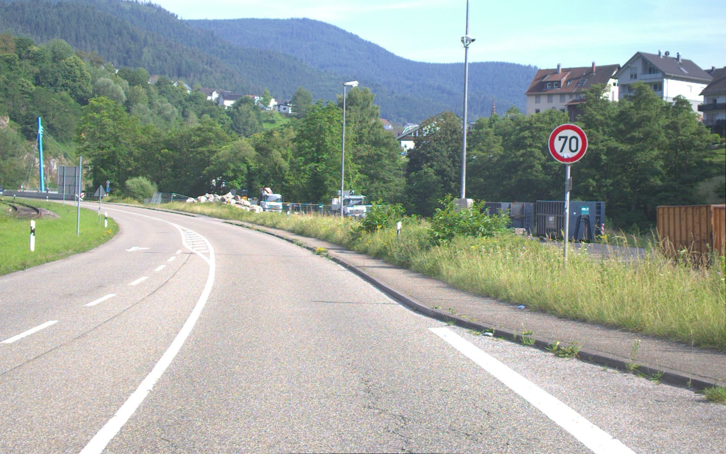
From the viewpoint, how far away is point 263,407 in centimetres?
1057

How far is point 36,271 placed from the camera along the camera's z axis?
34169 mm

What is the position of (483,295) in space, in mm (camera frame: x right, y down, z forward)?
(2135, 1255, 22441)

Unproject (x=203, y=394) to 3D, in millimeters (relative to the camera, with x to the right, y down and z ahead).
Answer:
(-1387, 1508, 11436)

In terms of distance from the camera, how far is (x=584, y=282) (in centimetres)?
1830

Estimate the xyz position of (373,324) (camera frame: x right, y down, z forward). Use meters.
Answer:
(0.19, 1.44, 18.47)

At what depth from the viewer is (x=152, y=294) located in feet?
84.0

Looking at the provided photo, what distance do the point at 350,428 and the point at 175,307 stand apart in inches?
504

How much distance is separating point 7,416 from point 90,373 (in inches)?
109

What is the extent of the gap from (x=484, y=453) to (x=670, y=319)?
7.09 m

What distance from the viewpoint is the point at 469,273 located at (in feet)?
84.7

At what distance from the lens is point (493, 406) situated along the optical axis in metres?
10.6

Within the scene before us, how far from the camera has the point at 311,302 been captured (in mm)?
22940

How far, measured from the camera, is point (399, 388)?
38.4 ft

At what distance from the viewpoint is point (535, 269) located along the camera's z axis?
21.9 meters

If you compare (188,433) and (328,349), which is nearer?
(188,433)

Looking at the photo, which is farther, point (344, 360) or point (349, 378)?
point (344, 360)

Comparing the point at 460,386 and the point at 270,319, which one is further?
the point at 270,319

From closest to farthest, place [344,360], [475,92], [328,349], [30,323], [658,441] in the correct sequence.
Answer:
1. [658,441]
2. [344,360]
3. [328,349]
4. [30,323]
5. [475,92]

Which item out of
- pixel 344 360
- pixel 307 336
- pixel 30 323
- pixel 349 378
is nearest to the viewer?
pixel 349 378

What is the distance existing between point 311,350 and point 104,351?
240 centimetres

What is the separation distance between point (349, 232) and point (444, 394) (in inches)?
1670

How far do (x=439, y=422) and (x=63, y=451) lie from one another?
9.31 ft
